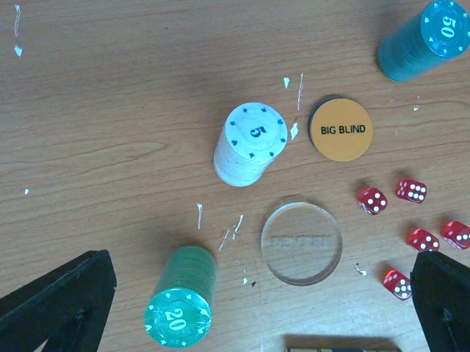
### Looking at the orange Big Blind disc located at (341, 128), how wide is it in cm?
4.9

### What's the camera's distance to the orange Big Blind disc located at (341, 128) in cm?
25.0

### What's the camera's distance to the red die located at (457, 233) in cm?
24.2

